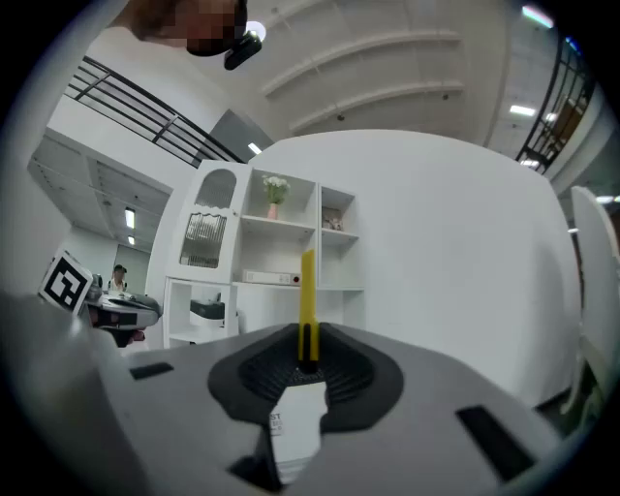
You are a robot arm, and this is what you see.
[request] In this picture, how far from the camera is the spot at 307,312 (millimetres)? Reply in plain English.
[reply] Maybe 107 mm.
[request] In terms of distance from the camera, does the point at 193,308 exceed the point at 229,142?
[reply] no
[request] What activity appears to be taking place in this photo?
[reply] Gripper devices appear to be in use in a room with shelving, although the exact task is not clear.
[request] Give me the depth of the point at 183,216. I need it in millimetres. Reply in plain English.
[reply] I'd say 543 mm.
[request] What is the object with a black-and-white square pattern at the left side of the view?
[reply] It is a fiducial marker, which is a printed tag used for visual tracking.
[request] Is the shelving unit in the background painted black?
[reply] No, the shelving unit is white.
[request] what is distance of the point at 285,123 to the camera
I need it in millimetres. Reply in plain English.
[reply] 3609 mm from the camera.
